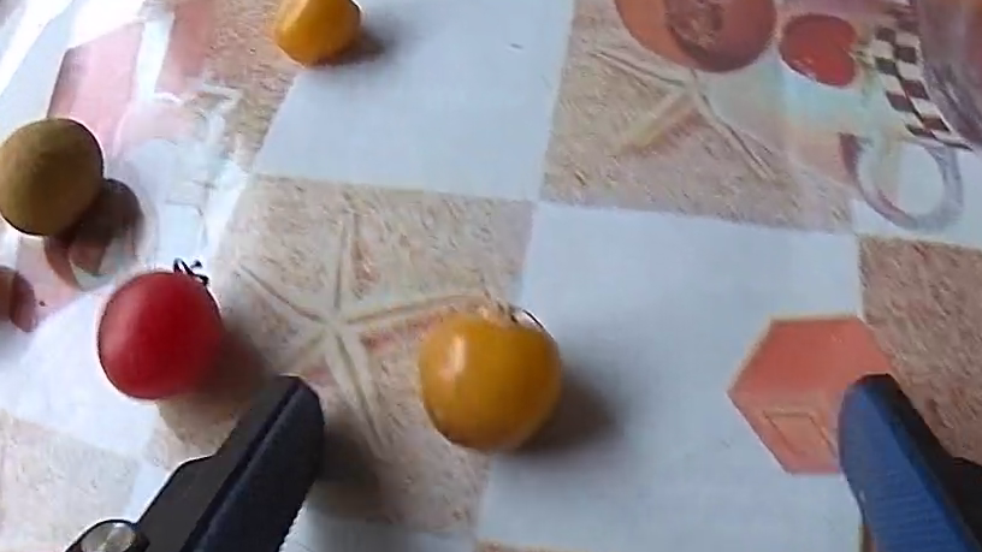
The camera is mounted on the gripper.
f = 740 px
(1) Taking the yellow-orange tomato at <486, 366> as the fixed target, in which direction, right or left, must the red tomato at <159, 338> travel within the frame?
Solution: right
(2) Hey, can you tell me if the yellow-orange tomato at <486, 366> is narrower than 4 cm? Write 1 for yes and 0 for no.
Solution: 1
